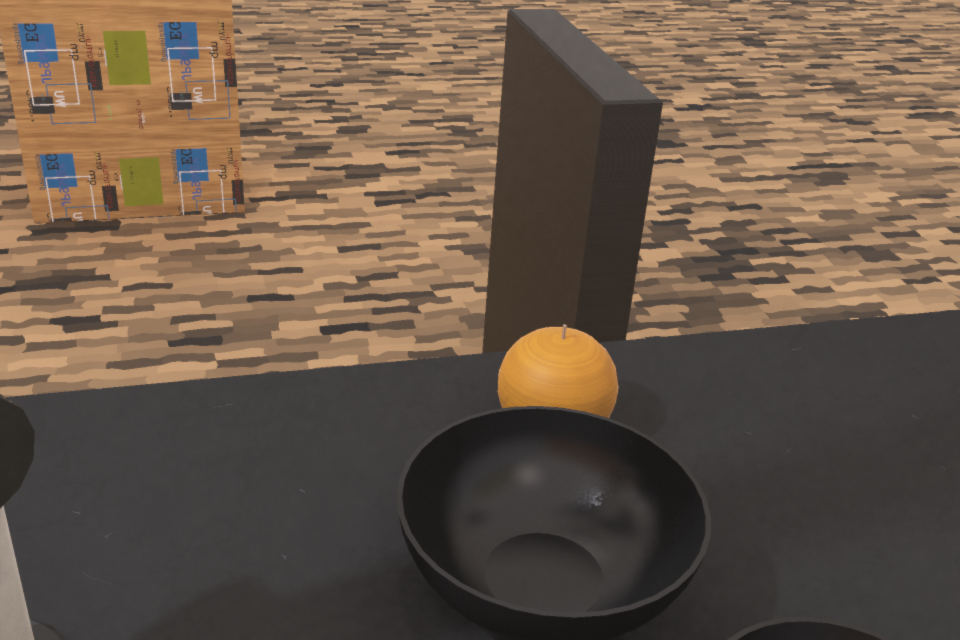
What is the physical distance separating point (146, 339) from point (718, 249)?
139.2cm

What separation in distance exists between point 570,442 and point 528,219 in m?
1.11

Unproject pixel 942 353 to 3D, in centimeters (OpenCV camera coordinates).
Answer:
(38.4, 2.8, 86.6)

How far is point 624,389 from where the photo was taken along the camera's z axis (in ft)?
2.60

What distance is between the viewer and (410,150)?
10.032 ft

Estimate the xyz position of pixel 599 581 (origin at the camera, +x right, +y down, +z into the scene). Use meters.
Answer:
(0.070, 0.154, 0.613)

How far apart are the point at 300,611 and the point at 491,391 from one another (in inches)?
9.81

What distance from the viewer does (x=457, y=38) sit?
160.11 inches

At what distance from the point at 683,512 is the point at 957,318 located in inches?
17.61

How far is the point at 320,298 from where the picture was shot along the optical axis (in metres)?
2.29

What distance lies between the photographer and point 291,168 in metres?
2.89

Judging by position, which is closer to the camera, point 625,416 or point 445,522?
point 445,522

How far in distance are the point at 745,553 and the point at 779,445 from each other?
122 mm

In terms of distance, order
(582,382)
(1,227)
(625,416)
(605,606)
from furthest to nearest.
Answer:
1. (1,227)
2. (625,416)
3. (582,382)
4. (605,606)

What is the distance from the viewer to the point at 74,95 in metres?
2.38

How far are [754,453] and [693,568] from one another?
0.21m

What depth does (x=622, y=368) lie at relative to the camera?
81.7 cm

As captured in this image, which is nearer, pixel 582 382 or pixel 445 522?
pixel 445 522

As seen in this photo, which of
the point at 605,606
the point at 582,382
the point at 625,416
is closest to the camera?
the point at 605,606

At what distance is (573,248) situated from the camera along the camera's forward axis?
1540 millimetres

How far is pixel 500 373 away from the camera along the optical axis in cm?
71.6

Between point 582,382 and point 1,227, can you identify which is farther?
point 1,227

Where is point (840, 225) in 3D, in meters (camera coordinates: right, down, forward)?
(0.966, -0.253, 2.791)
